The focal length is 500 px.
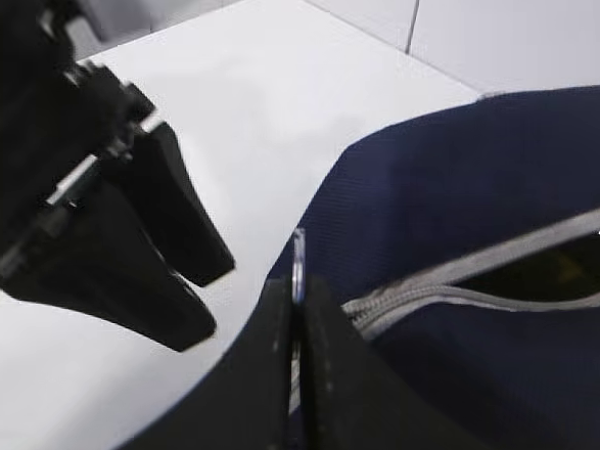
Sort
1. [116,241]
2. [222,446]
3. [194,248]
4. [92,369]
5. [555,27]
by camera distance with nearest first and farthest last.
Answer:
1. [222,446]
2. [116,241]
3. [194,248]
4. [92,369]
5. [555,27]

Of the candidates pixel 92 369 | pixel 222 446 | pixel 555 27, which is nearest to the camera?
pixel 222 446

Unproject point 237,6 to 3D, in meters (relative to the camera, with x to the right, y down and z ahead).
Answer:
(-0.092, -0.321, 0.729)

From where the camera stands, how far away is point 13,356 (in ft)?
1.212

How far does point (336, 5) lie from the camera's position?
0.709 metres

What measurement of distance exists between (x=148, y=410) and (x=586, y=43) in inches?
20.34

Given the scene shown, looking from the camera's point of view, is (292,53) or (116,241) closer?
(116,241)

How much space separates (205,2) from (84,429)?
623 mm

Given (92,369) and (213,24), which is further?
(213,24)

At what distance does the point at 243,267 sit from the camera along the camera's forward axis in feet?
1.374

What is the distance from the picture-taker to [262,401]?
0.235ft

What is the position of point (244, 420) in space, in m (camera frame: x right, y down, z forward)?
(-0.007, 0.025, 0.067)

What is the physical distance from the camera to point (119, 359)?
366 mm

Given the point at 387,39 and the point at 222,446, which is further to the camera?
the point at 387,39

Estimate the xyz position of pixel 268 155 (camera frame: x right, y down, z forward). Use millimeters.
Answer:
(-33, -71, 513)

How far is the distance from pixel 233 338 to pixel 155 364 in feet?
0.187

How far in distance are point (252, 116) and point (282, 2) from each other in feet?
0.914

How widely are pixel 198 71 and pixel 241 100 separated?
84 mm

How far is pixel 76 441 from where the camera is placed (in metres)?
0.331

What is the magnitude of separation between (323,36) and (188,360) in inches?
19.04

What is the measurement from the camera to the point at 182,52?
0.645 m

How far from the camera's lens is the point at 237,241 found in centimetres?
43.6

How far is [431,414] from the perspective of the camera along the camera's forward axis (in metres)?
0.069
